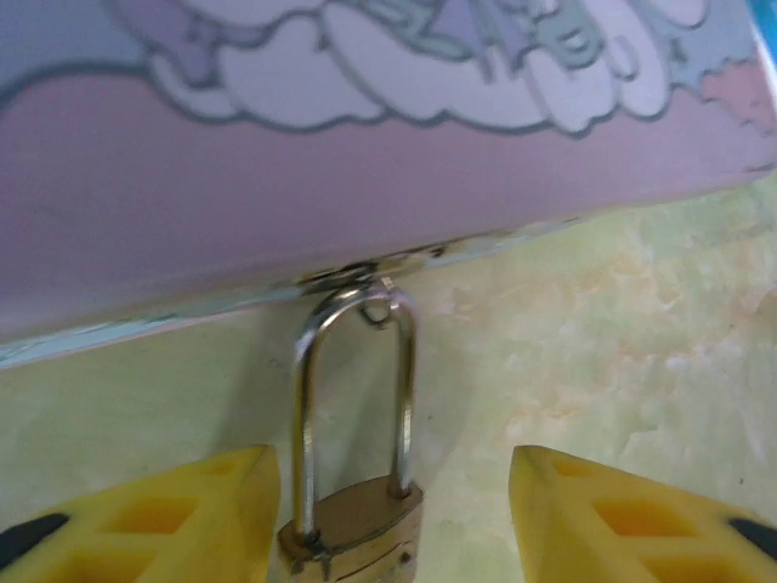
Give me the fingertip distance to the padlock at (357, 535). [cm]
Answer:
2 centimeters
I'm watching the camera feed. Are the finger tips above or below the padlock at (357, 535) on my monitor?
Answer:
Above
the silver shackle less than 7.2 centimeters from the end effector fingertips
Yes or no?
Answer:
Yes
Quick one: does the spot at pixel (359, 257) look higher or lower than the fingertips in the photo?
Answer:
Higher
